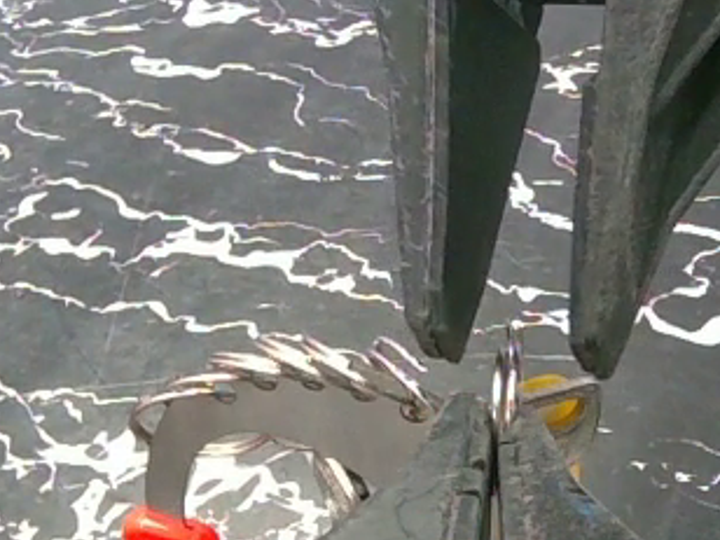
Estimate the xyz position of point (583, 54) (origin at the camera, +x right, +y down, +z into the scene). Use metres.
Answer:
(0.106, -0.101, 0.468)

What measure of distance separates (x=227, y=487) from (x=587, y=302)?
0.208m

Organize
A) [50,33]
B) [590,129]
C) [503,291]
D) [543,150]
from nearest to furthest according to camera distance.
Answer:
[590,129] → [503,291] → [543,150] → [50,33]

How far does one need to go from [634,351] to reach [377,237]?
11.5cm

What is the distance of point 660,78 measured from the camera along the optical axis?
12.8 cm

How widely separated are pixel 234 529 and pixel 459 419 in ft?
0.628

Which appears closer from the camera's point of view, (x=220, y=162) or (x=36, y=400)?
(x=36, y=400)

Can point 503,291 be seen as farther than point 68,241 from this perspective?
No

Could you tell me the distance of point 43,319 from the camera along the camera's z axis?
0.393 meters

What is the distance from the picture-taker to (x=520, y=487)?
10.4cm

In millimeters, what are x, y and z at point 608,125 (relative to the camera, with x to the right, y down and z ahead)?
(32, -19, 128)

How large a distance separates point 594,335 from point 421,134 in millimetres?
36

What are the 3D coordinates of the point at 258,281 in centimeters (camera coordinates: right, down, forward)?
(-3.6, 0.5, 38.6)

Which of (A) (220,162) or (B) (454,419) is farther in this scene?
(A) (220,162)

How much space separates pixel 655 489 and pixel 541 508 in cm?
20.8

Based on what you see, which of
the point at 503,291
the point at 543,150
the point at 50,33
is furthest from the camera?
the point at 50,33

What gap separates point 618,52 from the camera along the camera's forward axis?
127mm

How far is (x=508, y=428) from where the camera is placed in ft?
0.430

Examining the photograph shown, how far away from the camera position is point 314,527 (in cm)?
30.1

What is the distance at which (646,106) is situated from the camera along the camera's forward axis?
0.417 feet

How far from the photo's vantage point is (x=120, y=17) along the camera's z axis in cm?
56.5

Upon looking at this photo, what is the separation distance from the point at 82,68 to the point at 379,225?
211 mm

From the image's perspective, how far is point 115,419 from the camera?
1.144 feet
